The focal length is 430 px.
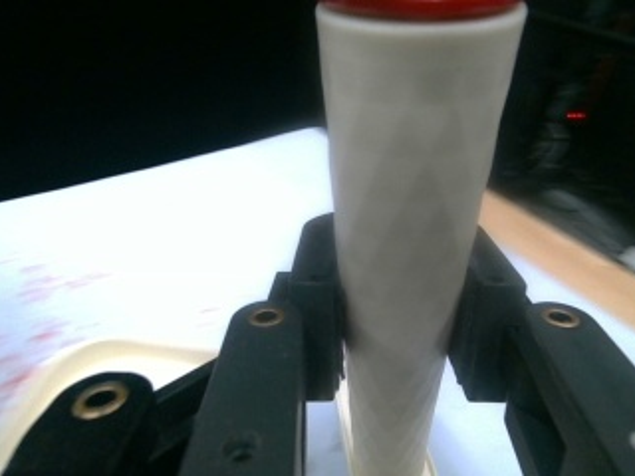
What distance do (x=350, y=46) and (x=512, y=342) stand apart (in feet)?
0.180

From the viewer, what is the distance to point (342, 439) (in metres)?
0.217

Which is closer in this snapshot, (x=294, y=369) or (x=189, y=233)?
(x=294, y=369)

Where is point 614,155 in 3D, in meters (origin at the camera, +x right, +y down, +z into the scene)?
(1.140, -0.317, 1.556)

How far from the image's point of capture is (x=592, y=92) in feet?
5.208

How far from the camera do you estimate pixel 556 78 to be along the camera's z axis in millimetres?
1505

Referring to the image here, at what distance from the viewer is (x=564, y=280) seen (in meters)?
0.348

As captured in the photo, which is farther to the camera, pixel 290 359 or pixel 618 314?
pixel 618 314

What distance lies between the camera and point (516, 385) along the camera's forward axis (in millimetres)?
71

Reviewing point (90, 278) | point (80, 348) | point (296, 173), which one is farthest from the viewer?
point (296, 173)

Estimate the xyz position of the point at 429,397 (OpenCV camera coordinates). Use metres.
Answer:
(0.025, 0.036, 0.094)

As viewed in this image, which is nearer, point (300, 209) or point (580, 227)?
point (300, 209)

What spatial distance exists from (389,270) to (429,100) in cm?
2.8

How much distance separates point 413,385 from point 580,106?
6.334 ft

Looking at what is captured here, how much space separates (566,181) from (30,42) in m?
1.895

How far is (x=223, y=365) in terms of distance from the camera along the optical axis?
0.062 m

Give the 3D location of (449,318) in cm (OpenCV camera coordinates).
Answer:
(2.5, 1.5, 7.9)

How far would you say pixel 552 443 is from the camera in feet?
0.203

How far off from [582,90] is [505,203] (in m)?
1.506

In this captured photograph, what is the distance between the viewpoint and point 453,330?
0.083 m

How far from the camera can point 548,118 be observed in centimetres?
158.1

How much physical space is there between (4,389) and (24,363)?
0.051 feet

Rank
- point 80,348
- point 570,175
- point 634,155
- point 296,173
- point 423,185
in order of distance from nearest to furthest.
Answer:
1. point 423,185
2. point 80,348
3. point 296,173
4. point 634,155
5. point 570,175
